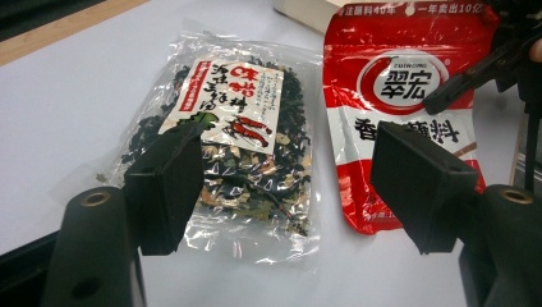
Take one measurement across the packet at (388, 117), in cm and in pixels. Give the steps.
Real span ≈ 15.3 cm
Edge pixels: (328, 119), (470, 115)
Span in pixels = √((470 - 328)² + (119 - 115)²) = 142 px
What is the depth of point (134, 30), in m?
0.36
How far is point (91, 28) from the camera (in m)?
0.35
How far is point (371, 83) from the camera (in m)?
0.28
